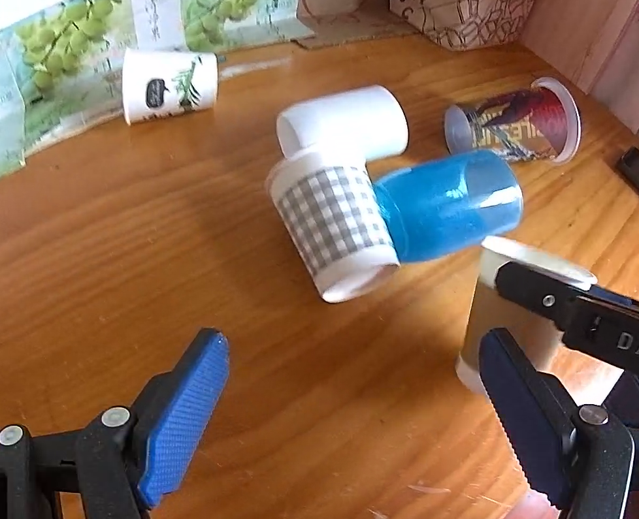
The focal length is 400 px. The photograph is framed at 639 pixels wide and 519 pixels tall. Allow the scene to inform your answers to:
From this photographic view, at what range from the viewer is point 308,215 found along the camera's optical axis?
233 millimetres

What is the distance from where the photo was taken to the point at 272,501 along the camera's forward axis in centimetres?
19.4

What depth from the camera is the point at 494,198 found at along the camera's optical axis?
25.5 centimetres

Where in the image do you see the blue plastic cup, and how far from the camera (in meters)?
(447, 207), 0.251 meters

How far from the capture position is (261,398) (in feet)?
0.74

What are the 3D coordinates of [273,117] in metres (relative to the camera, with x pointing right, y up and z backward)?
(-0.044, 0.129, -0.350)

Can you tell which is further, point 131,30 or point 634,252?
point 131,30

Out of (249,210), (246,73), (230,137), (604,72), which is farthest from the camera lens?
(604,72)

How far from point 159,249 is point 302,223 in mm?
110

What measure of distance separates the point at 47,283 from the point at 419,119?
0.36m

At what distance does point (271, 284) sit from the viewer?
0.26 metres

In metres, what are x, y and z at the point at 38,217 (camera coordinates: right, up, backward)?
(-0.231, 0.029, -0.269)

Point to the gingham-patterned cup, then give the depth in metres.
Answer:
(333,227), 0.226 metres

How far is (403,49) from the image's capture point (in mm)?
447

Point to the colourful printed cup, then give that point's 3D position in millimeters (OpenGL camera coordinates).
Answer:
(516,123), at (166, 114, -297)

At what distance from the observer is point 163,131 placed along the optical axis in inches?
12.96

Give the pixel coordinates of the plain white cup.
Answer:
[343,123]

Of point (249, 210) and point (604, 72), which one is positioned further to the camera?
point (604, 72)

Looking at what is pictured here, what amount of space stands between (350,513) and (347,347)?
0.339 feet

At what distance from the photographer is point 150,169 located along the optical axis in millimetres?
305

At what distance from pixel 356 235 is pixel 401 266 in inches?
2.80
